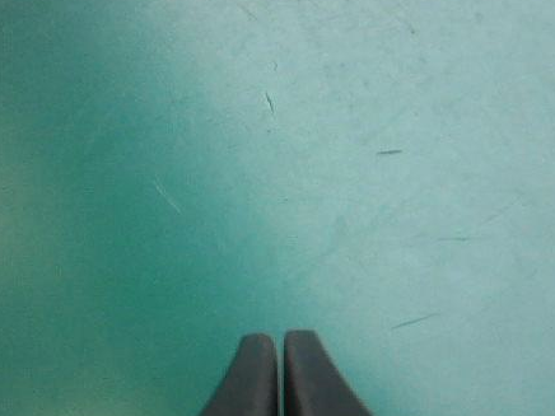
Distance from camera to the bare teal-green cover near (x=405, y=132): does it exceed 10 cm? Return a boolean. -> True
So how far is point (x=185, y=204) from the bare teal-green cover near (x=405, y=132)? -> 8.4 cm.
Is point (x=84, y=354) more than 11 cm from where the picture was taken? Return a boolean. -> True
Please report the distance between the lens and point (x=266, y=37). -> 24.2 cm.
For this image, determine the depth of point (x=414, y=398). -> 20.3 cm.
What distance separates point (x=512, y=181) from the camera? -> 22.2 cm.
